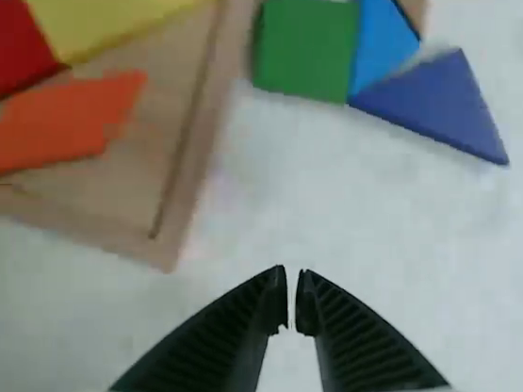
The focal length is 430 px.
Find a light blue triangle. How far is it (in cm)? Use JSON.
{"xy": [384, 40], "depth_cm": 17.3}
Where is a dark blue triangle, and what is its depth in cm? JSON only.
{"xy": [434, 101], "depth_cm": 17.3}
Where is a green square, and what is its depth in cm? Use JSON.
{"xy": [304, 43], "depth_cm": 17.1}
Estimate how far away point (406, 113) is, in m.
0.173
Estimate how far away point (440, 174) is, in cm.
18.4
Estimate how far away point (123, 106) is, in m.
0.172
